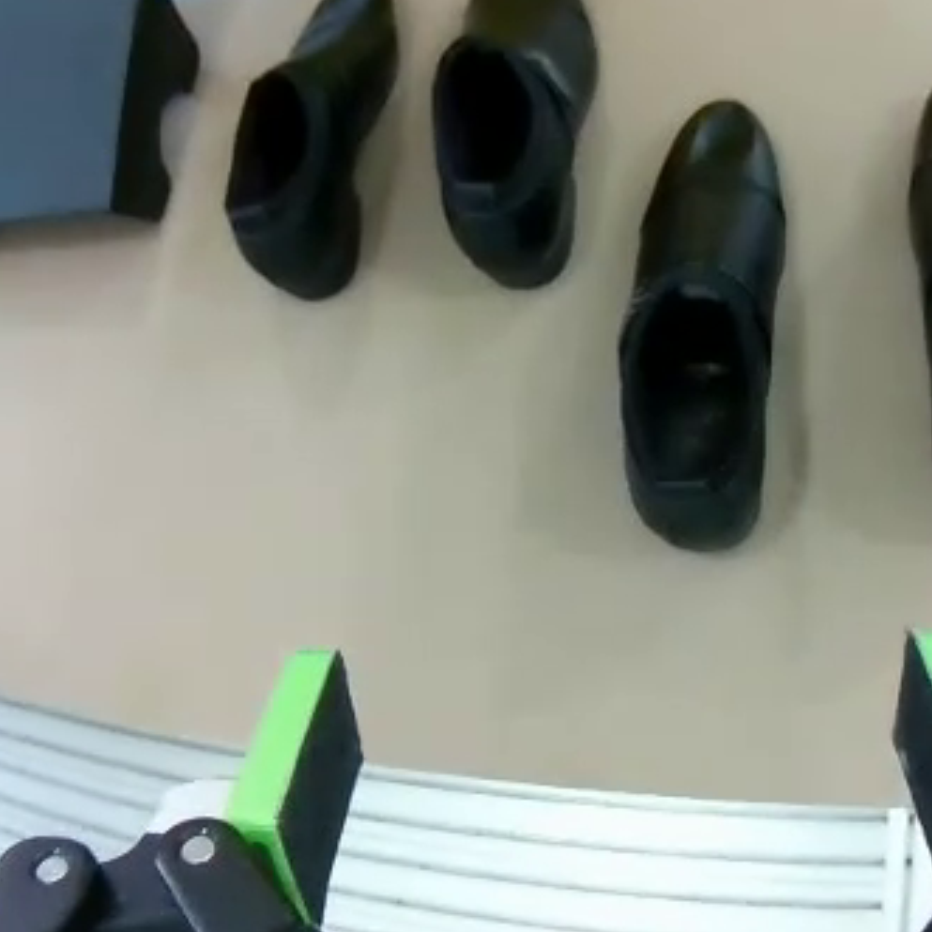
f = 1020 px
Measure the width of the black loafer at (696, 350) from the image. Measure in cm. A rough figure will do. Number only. 7
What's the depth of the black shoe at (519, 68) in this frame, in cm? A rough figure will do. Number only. 58
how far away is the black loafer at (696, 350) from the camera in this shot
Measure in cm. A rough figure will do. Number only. 56
